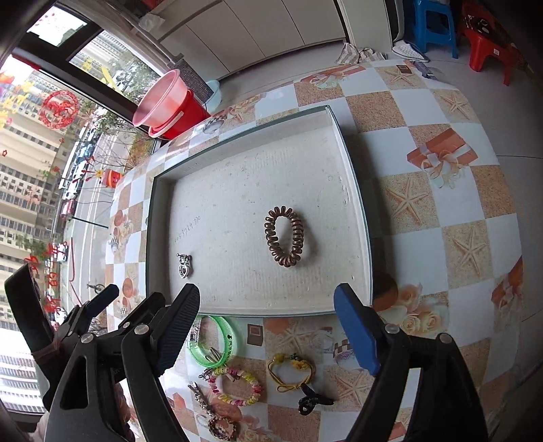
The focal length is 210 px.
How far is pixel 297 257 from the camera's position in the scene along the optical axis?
196 millimetres

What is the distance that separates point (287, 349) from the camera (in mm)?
197

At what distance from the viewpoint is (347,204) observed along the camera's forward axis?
200 millimetres

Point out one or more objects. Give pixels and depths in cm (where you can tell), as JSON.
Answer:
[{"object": "yellow cord bracelet", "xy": [292, 372]}, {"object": "black clip", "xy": [312, 401], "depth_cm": 15.4}]

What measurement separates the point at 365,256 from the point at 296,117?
168 millimetres

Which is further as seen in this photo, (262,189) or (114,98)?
(114,98)

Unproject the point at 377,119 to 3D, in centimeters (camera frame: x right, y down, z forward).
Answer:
(13.5, -13.7, 20.0)

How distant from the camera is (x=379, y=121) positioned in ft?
0.65

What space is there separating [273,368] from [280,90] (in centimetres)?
37.6

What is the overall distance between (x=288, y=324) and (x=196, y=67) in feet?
5.36

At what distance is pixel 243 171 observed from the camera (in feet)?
0.87

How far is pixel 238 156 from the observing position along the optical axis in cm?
27.5

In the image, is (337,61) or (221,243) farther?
(337,61)

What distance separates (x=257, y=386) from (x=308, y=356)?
74mm

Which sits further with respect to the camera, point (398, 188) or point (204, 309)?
point (204, 309)

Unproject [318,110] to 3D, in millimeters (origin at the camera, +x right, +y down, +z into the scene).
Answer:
(59, -137, 201)

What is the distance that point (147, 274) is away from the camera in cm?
26.9

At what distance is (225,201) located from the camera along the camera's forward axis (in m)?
0.27
